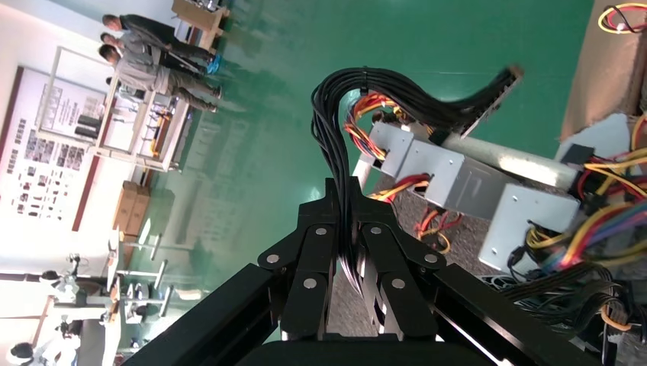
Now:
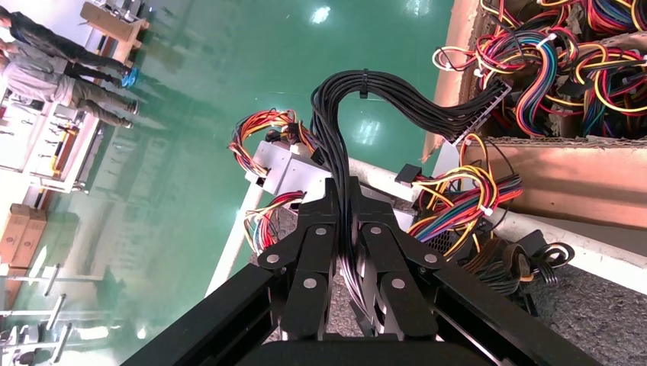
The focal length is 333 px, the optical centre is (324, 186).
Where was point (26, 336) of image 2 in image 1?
[139, 292]
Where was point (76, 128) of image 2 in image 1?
[170, 114]
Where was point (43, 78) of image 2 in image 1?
[145, 70]
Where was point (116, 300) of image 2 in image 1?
[207, 267]
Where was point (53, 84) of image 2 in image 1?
[152, 75]
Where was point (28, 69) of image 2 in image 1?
[134, 63]
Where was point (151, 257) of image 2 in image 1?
[236, 231]
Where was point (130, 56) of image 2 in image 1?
[214, 43]
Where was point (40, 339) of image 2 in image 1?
[149, 296]
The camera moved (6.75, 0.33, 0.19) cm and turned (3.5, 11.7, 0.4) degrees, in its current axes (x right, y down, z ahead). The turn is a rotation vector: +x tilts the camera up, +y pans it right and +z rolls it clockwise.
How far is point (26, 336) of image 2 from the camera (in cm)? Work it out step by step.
Same point in image 1: (139, 292)
Lens distortion: small
Without the rotation = (139, 292) rotated by (-3.5, -11.7, -0.4) degrees = (32, 335)
Shift in x = 32 - 26 = 6 px, too small to triangulate
Estimated depth ≈ 370.5 cm
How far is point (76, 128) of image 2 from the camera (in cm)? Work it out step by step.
Same point in image 1: (170, 114)
Lens distortion: small
Without the rotation = (170, 114) rotated by (-3.5, -11.7, -0.4) degrees = (80, 129)
Shift in x = 80 - 76 = 4 px, too small to triangulate
Estimated depth ≈ 423.6 cm
